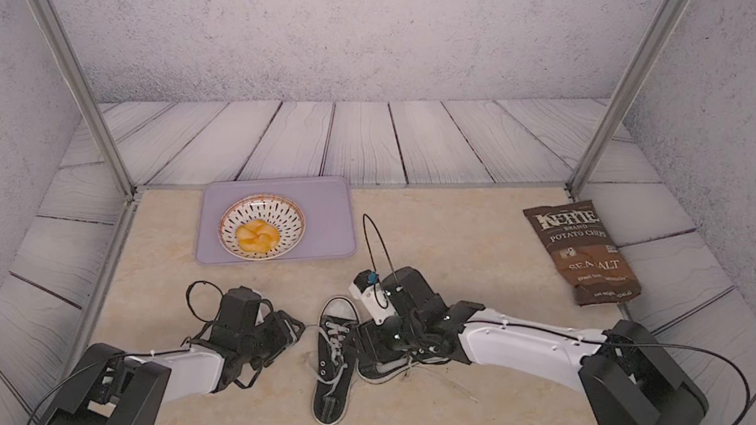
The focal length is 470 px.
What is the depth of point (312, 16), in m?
0.933
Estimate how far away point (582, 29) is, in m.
0.953
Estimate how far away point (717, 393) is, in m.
0.832
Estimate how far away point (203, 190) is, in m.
1.221
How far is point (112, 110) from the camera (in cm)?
109.6
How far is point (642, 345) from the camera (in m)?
0.484
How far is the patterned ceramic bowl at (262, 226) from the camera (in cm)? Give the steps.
Edges: (235, 253), (289, 199)
Physical size: about 18.7 cm
Size in pixels = sqrt((289 - 235)^2 + (253 - 199)^2) = 76 px
Distance = focal length * physical size / size in pixels = 470 * 18.7 / 76 = 115.6 cm
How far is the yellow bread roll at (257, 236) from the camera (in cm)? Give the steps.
Edges: (234, 236), (280, 236)
Physical size: about 10.5 cm
Size in pixels = 280 - 234 = 46 px
Distance = focal length * physical size / size in pixels = 470 * 10.5 / 46 = 107.3 cm
